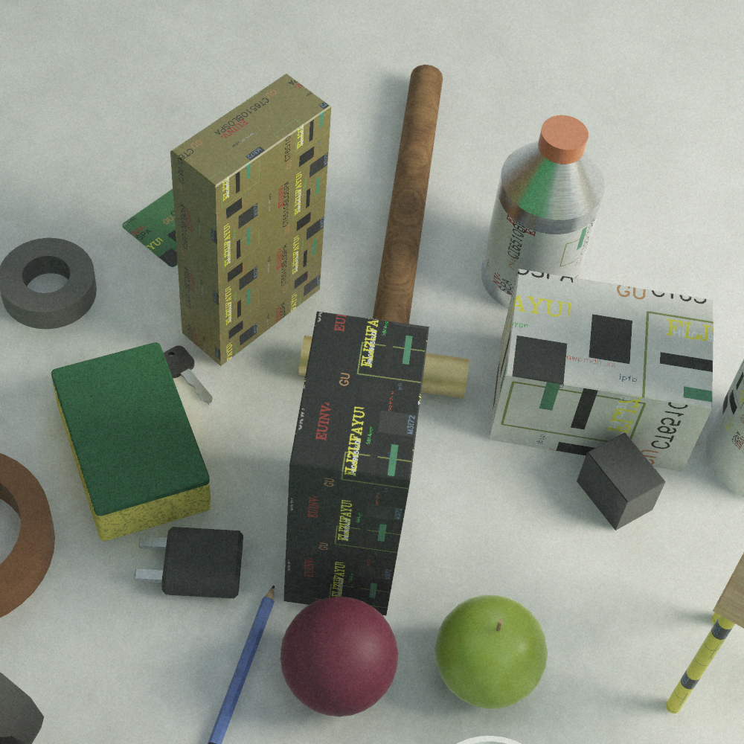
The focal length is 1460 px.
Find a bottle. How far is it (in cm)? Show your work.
Position in the image: (543, 208)
Endpoints: (495, 202), (593, 224)
Span in pixels = sqrt((593 - 495)**2 + (224 - 202)**2) = 100 px
Actual span ~ 6.6 cm
Distance = focal length * actual span / span in pixels = 1460 * 6.6 / 100 = 96.4 cm
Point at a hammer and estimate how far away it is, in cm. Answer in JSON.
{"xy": [409, 230], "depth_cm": 101.8}
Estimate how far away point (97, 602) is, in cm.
86.9
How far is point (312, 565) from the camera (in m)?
0.833
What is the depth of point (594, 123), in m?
1.125
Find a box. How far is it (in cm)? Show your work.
Position in the image: (603, 367)
Endpoints: (594, 448), (620, 285)
Span in pixels = sqrt((620 - 594)**2 + (448 - 285)**2) = 165 px
Actual span ~ 10.6 cm
Distance = focal length * actual span / span in pixels = 1460 * 10.6 / 165 = 93.8 cm
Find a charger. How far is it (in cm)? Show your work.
Position in the image: (196, 562)
Endpoints: (186, 595), (190, 527)
Span in pixels = sqrt((190 - 186)**2 + (595 - 527)**2) = 68 px
Actual span ~ 4.2 cm
Distance = focal length * actual span / span in pixels = 1460 * 4.2 / 68 = 90.2 cm
